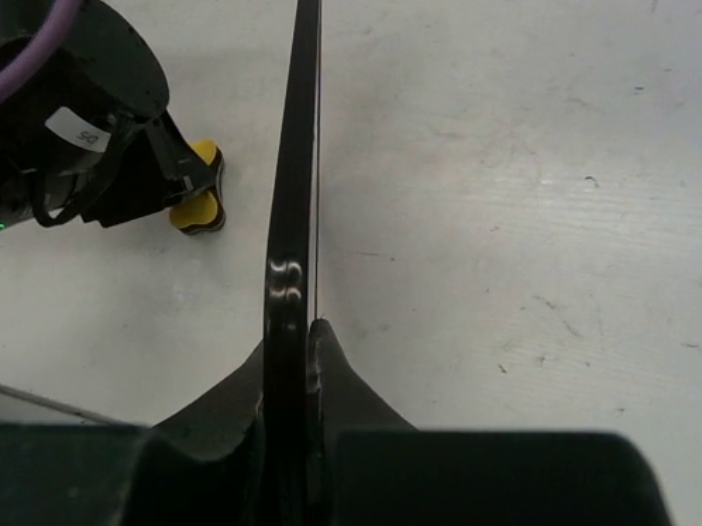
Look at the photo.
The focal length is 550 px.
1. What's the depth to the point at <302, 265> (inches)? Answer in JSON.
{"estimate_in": 3.1}
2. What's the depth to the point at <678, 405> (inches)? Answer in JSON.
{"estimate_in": 12.5}
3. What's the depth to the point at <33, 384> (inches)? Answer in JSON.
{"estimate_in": 16.9}
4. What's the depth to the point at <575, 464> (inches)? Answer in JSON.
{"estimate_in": 1.3}
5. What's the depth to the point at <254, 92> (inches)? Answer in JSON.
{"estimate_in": 18.1}
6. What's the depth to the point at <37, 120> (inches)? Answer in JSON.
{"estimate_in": 8.4}
